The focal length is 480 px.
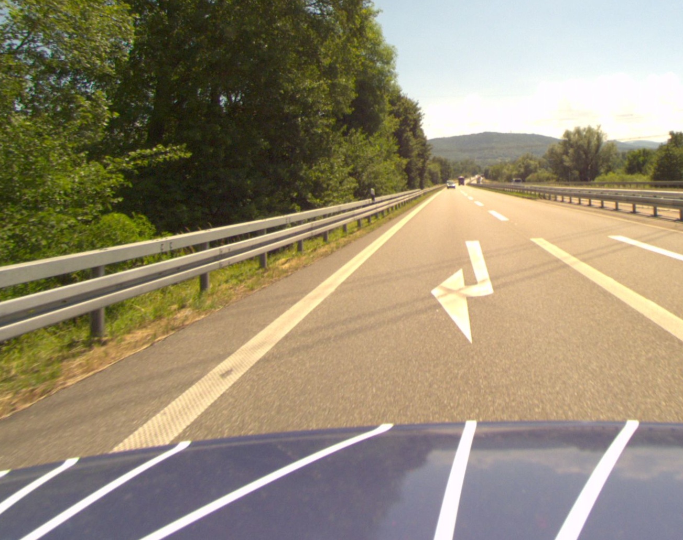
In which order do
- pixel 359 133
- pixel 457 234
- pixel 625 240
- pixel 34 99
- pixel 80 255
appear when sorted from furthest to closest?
pixel 359 133
pixel 457 234
pixel 625 240
pixel 80 255
pixel 34 99

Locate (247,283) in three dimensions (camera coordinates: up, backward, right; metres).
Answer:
(-0.19, -9.09, -1.49)

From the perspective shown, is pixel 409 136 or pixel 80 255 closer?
pixel 80 255

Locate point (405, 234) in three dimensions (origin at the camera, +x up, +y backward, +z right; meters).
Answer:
(1.08, -15.04, 2.04)

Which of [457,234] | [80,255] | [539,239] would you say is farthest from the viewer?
[457,234]

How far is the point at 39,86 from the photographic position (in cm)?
800

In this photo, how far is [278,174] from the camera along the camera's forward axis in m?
18.1

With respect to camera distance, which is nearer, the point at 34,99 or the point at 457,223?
the point at 34,99

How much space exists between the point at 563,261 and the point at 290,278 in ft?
16.6

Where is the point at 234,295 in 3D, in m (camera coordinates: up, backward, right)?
(-0.34, -8.09, -1.49)

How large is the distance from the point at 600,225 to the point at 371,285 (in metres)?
10.0

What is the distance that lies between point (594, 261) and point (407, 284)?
3700 mm

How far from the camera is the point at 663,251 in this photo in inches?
345

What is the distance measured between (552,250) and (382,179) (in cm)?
2309

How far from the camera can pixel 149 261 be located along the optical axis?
6676 mm

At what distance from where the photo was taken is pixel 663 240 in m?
9.92

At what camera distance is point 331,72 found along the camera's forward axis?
1953 cm

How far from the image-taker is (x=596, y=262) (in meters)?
8.14

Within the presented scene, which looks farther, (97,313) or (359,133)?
(359,133)

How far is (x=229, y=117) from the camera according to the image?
1905cm

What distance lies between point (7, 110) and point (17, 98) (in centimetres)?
30

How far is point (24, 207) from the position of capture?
340 inches

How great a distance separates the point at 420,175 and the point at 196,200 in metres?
53.2
